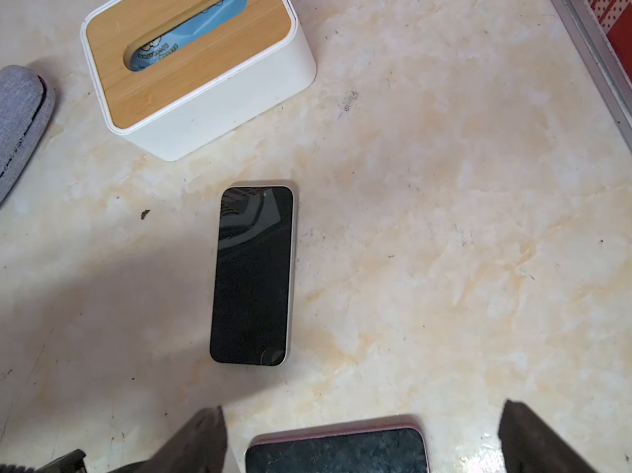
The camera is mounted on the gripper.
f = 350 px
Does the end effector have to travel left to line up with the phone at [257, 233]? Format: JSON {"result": true}
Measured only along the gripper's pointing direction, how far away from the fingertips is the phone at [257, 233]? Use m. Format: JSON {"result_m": 0.221}
